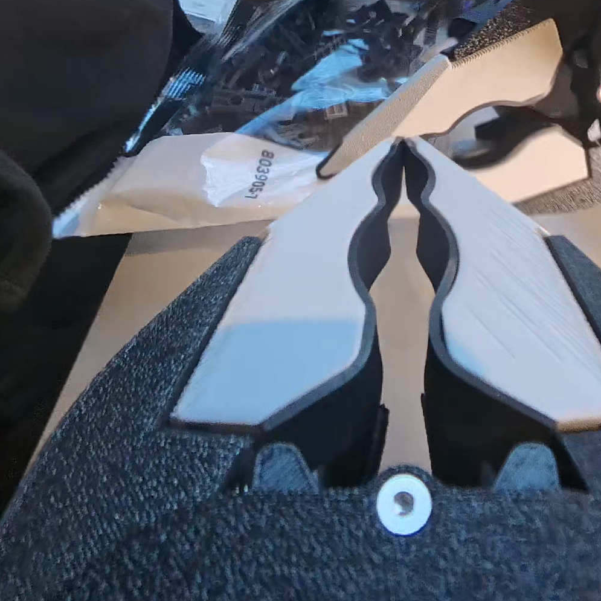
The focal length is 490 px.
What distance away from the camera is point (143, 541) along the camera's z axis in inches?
2.37

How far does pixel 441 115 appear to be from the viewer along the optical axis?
15.8cm

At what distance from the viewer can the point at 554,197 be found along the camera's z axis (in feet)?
0.569

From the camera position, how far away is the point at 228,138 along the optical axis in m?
0.199

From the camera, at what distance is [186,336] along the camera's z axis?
0.274 ft

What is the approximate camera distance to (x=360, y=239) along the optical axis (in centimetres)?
9.5

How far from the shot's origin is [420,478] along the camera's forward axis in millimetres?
59

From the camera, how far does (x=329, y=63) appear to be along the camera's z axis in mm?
252

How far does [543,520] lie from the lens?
2.06 inches
